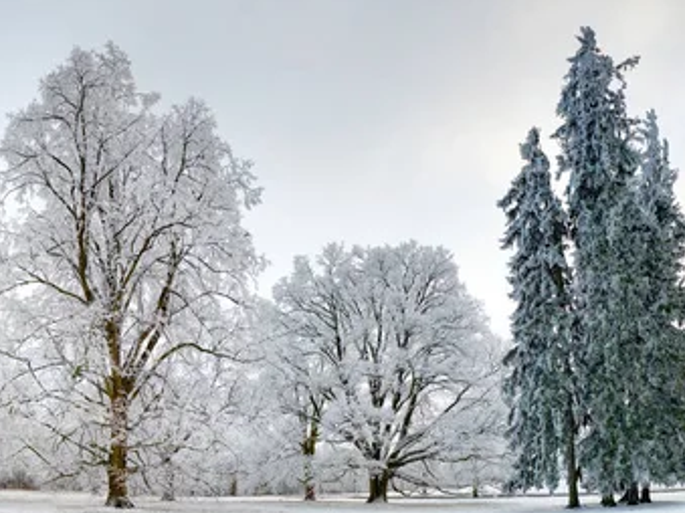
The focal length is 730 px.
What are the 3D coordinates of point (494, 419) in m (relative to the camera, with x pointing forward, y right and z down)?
(36.89, 7.49, 8.12)

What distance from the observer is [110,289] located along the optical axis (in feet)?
73.7

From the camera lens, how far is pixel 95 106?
23.4 m

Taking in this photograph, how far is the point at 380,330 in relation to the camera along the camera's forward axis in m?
37.5

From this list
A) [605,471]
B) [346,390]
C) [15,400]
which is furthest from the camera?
[346,390]

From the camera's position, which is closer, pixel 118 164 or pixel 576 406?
pixel 118 164

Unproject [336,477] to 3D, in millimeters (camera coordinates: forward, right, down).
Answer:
(36073, -331, 11024)

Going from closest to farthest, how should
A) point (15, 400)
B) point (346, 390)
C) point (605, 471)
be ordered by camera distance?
point (15, 400), point (605, 471), point (346, 390)

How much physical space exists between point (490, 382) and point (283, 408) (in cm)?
1067

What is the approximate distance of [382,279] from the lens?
3769 centimetres

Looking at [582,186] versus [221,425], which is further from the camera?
[582,186]

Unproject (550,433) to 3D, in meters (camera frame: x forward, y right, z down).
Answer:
(29.94, 8.30, 7.11)

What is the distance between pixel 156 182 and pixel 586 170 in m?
18.1

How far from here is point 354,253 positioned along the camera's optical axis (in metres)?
39.2

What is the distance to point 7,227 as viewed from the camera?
2290 centimetres

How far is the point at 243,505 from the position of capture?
99.7ft

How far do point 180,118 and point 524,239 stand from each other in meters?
16.2

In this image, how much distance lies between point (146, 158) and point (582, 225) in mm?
17884

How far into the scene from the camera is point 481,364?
124 ft

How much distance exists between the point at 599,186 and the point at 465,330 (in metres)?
9.44

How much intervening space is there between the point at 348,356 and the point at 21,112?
1971 cm

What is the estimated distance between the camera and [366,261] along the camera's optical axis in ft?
126

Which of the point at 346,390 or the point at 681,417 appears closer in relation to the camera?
the point at 681,417
